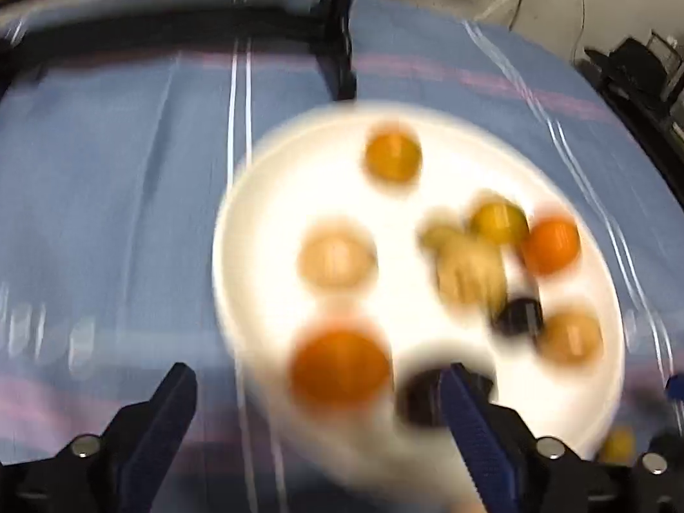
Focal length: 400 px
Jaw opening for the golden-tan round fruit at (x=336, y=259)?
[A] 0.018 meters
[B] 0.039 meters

[B]

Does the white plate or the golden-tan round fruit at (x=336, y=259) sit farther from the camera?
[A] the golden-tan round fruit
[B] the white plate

[B]

